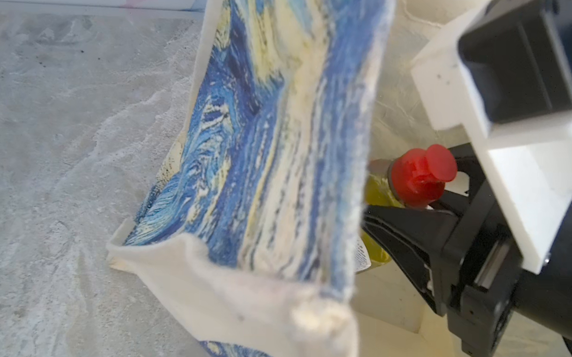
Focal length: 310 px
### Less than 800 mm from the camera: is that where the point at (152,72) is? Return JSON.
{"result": true}

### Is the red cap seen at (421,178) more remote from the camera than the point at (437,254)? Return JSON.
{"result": true}

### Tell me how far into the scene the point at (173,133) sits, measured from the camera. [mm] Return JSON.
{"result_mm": 331}

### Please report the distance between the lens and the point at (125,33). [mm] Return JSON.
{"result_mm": 353}

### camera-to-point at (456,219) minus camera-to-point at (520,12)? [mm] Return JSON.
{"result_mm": 66}

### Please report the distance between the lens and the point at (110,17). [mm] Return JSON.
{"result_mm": 354}

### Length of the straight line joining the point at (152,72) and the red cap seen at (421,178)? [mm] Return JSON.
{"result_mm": 296}

